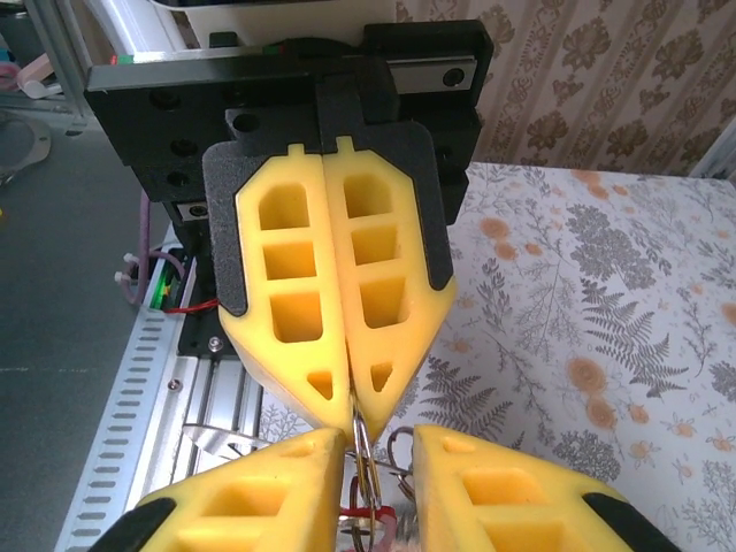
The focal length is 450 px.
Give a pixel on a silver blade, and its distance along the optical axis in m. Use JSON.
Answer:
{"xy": [217, 437], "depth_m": 0.377}

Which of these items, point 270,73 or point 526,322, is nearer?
point 270,73

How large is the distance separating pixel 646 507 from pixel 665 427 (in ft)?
0.285

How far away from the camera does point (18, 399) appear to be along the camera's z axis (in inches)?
14.81

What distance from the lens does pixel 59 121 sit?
0.628 m

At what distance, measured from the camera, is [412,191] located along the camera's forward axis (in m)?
0.101

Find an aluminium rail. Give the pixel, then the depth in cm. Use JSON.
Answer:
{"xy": [173, 381], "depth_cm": 39.8}

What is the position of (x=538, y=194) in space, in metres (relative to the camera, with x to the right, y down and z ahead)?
(0.241, -0.116, 0.644)

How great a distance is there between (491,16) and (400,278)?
0.624 m

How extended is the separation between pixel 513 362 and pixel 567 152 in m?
0.468

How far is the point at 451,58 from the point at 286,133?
0.171 feet

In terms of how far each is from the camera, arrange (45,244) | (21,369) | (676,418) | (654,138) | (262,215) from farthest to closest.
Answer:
(654,138) > (45,244) > (676,418) > (21,369) > (262,215)

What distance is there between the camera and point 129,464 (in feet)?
1.165

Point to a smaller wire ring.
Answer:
(397, 442)

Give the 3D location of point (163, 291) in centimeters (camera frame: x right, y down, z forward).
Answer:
(-21.6, 1.7, 46.5)

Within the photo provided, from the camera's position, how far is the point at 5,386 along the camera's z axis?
38.2 centimetres

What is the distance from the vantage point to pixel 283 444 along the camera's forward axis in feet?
0.266

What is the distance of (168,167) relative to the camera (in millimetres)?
121

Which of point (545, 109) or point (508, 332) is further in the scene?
point (545, 109)

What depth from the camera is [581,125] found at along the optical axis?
0.724 metres

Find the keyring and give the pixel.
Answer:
(363, 453)
